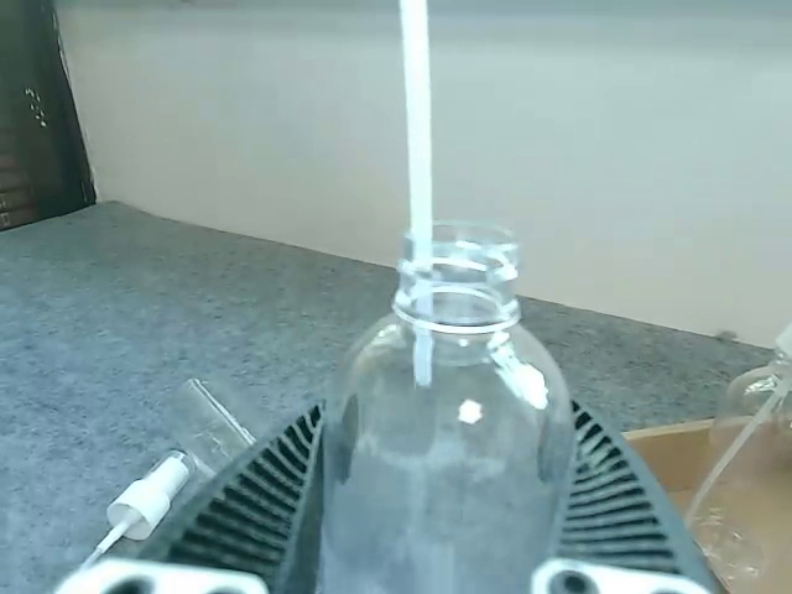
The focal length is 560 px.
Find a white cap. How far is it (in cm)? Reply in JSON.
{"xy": [146, 498], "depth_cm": 26.5}
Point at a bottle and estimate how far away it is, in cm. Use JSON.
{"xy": [735, 519], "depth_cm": 27.4}
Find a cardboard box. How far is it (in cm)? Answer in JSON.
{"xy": [672, 451], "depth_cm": 27.7}
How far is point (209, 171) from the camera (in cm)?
62.4
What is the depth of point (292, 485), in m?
0.10
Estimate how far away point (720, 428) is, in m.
0.24
